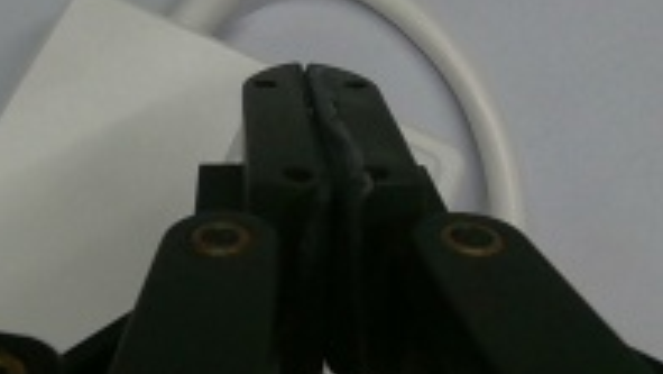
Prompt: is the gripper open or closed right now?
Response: it looks closed, or very nearly so.

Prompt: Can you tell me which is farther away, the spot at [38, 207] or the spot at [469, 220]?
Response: The spot at [38, 207].

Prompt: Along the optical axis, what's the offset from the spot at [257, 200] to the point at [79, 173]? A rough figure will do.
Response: 5 cm.

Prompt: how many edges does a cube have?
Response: a cube has 12 edges.

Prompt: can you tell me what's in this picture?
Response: a dark two-fingered gripper is in front of a white flat-sided object and a curved white cable or tube on a pale surface.

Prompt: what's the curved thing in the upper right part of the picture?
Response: a thick white cable or tube

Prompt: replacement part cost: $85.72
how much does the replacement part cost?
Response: $85.72

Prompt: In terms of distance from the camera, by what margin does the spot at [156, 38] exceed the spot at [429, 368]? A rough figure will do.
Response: 7 cm.

